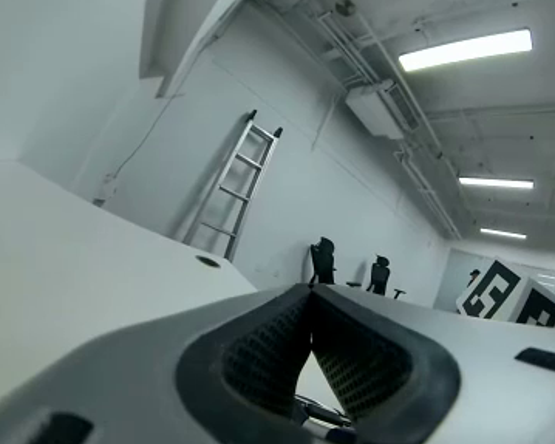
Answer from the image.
how far is point (305, 251) from point (376, 39) in real life
Use metres. Leave out the unit. Answer: 2.78
Let me know the depth of point (458, 82). Use metres. Leave out the unit. Answer: 2.15
Is point (510, 102) at a shallower depth than point (177, 262)? (yes/no) Answer: No.
